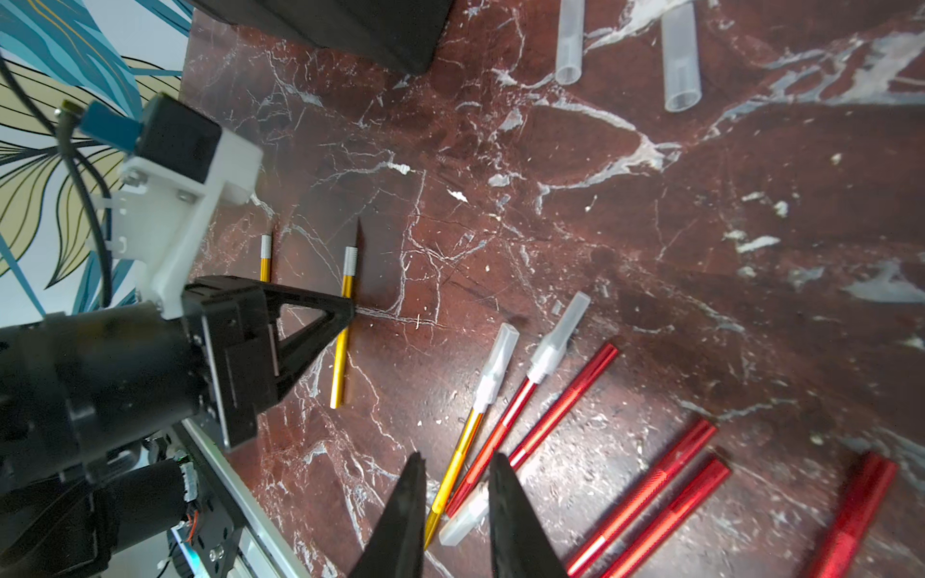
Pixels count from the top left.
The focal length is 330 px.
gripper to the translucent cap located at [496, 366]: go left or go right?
right

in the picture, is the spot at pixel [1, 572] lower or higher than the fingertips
lower

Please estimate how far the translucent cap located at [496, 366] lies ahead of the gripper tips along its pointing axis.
0.075 m

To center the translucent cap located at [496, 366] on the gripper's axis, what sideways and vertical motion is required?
right: 0.022 m, then down: 0.027 m

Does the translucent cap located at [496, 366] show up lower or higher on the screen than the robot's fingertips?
higher

